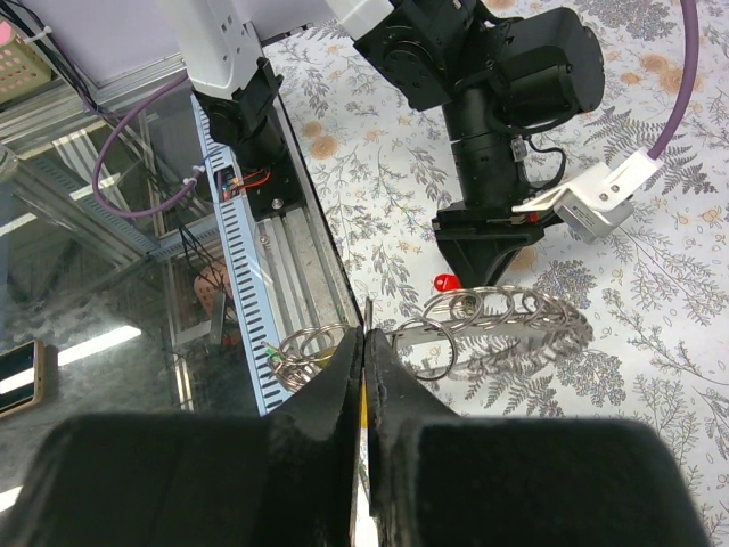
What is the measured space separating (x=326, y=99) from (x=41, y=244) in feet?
1.480

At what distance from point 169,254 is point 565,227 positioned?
18.90 inches

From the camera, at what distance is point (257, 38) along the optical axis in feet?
2.466

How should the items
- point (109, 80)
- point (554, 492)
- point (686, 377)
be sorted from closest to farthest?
point (554, 492) → point (686, 377) → point (109, 80)

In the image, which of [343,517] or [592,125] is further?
[592,125]

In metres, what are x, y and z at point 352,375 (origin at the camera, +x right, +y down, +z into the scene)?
(-0.004, 0.022, 0.101)

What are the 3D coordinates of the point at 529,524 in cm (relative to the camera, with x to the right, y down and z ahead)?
(1.1, 1.6, 2.9)

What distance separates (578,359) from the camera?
425 millimetres

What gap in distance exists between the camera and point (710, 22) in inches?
22.29

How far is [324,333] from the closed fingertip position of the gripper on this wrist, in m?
0.333

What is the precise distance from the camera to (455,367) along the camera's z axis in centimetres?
44.4

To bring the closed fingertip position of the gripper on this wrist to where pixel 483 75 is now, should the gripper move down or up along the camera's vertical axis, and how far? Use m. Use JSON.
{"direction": "up", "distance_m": 0.160}

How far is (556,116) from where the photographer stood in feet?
1.021

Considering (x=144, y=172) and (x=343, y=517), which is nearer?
(x=343, y=517)

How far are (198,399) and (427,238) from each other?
307 millimetres

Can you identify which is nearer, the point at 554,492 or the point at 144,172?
the point at 554,492

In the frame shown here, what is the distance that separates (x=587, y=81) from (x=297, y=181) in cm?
36.1

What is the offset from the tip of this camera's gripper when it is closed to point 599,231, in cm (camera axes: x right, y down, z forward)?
(17.0, -5.3, 17.4)

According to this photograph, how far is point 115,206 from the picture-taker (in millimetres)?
627

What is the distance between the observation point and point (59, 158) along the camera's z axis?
27.25 inches

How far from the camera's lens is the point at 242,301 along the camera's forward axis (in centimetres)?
51.9

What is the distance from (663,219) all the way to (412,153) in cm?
29.1

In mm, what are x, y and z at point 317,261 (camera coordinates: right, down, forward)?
(-60, -20, 524)

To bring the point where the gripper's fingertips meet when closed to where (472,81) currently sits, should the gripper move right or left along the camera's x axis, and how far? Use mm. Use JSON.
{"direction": "right", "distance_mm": 74}

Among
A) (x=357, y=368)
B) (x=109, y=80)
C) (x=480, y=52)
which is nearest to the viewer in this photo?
(x=357, y=368)

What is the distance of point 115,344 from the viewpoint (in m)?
0.527

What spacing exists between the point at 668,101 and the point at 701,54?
89 mm
